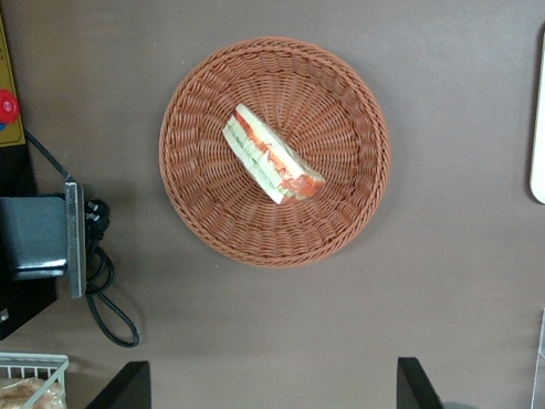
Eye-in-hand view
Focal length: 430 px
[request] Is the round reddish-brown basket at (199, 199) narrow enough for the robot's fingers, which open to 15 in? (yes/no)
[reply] Yes
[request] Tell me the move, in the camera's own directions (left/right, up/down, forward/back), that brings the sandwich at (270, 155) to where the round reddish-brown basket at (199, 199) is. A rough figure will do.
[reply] 4 in to the left, 2 in down and 2 in forward
